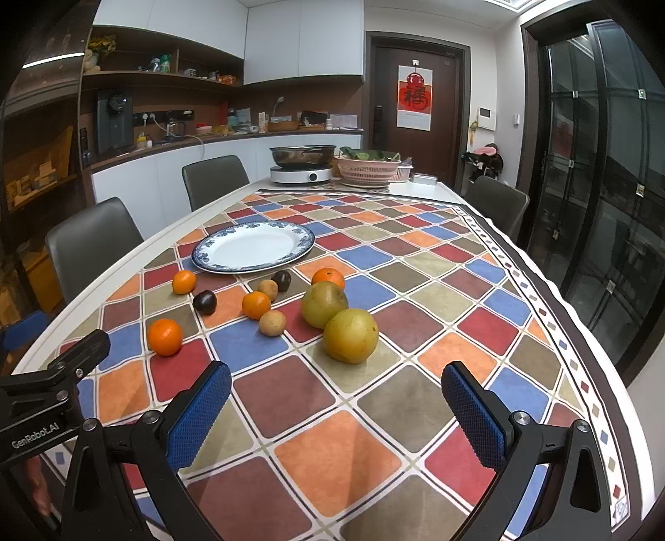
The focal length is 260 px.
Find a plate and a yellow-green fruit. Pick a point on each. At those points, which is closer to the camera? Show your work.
Plate: pixel (250, 246), depth ≈ 43.4 cm
Yellow-green fruit: pixel (352, 333), depth ≈ 20.6 cm
Compare the depths: 20.6 < 43.4
Answer: yellow-green fruit
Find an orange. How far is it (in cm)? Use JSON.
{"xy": [165, 333], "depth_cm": 20.8}
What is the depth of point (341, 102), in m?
1.842
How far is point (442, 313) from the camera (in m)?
0.291
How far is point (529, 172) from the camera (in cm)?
134.7
